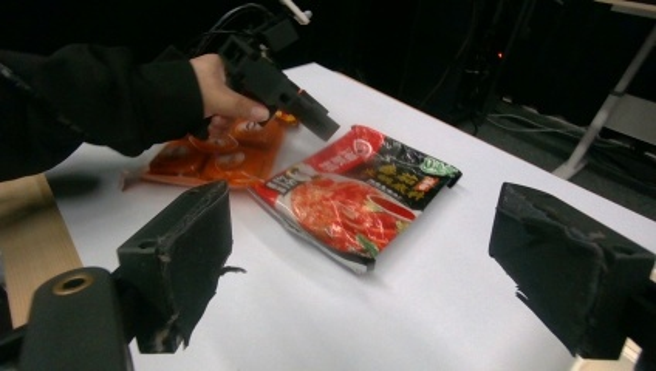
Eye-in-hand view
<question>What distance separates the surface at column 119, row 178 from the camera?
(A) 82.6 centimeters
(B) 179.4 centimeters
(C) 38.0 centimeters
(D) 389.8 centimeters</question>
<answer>(C)</answer>
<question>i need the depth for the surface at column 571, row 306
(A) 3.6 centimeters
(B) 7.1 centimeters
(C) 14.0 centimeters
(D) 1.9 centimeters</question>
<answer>(B)</answer>
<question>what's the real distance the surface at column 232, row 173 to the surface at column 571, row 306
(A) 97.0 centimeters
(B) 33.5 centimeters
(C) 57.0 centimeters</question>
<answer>(B)</answer>
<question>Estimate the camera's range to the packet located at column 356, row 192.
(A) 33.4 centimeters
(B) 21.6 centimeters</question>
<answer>(A)</answer>
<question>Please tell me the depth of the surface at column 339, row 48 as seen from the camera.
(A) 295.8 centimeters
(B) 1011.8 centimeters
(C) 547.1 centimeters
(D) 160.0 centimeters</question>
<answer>(D)</answer>
